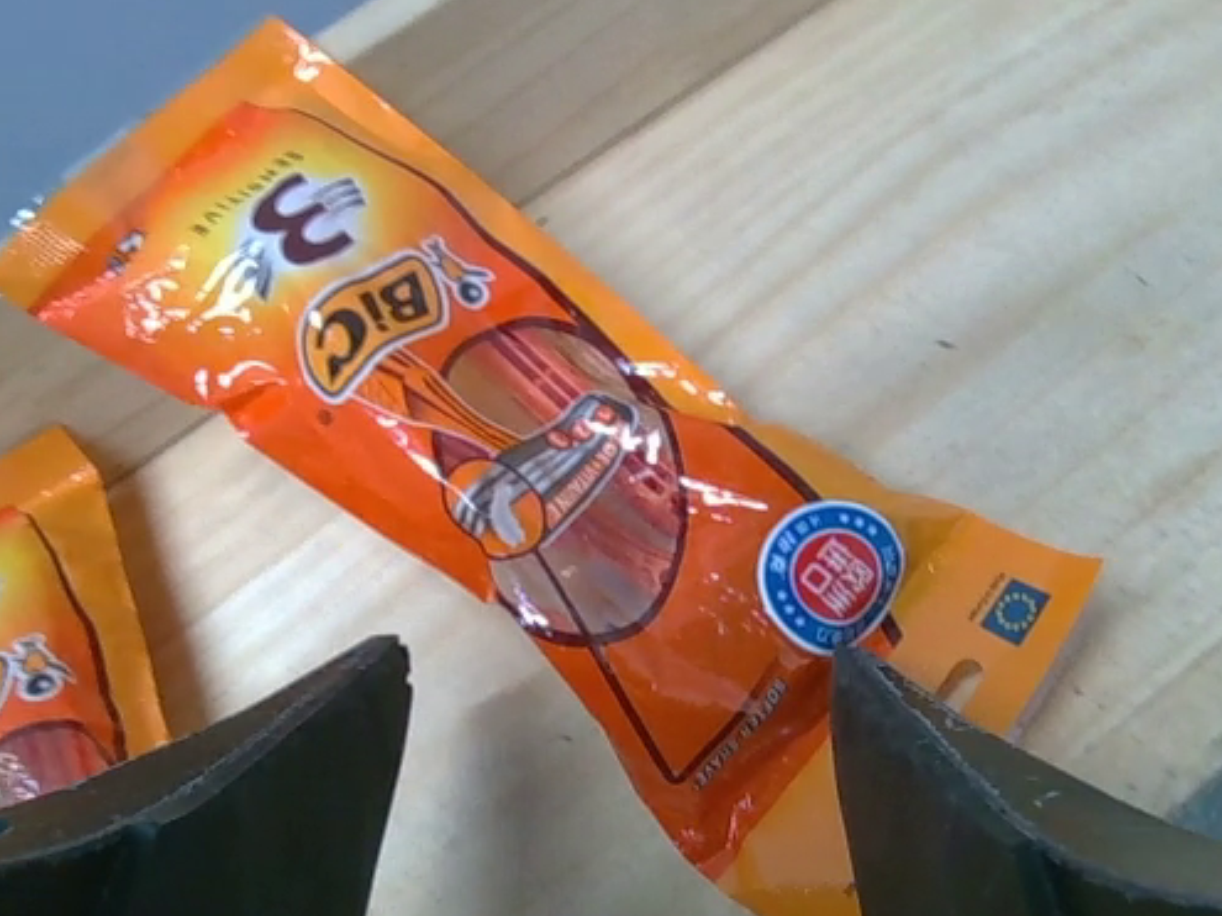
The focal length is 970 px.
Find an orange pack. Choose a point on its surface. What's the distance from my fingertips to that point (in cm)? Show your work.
Where the fingertips would meet: at (617, 664), depth ≈ 14.9 cm
Orange pack: at (277, 253), depth ≈ 15.6 cm
Ahead = object depth - fingertip depth = 15.6 - 14.9 = 0.7 cm
Right of the fingertips ≈ -5.6 cm
Down from the fingertips ≈ -6.6 cm
Distance = √(ahead² + right² + down²) = √(0.7² + (-5.6)² + (-6.6)²) = 8.7 cm
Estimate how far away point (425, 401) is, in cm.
15.0
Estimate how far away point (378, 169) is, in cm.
16.8
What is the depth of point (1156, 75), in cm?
20.2
